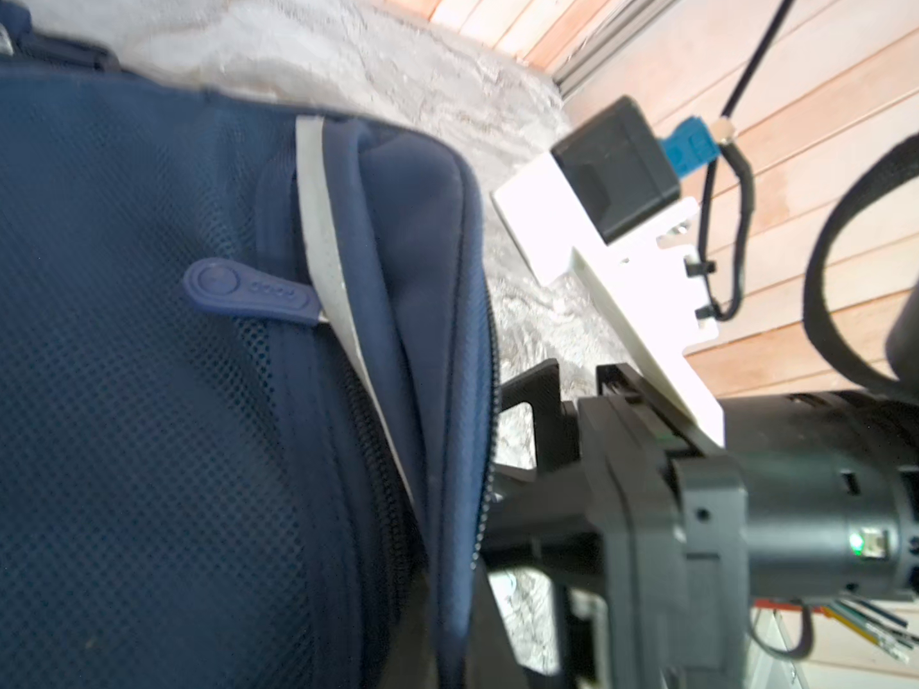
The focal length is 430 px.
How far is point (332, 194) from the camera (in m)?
0.129
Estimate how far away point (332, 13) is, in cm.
37.7
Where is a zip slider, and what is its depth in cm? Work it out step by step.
Position in the image: (231, 289)
Endpoints: (252, 317), (259, 271)
Size in the image = √((259 - 252)² + (317 - 271)²) = 47 px
Real size ≈ 1.3 cm
Depth = focal length × real size / size in the image = 430 × 1.3 / 47 = 11.9 cm
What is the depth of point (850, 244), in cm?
51.5
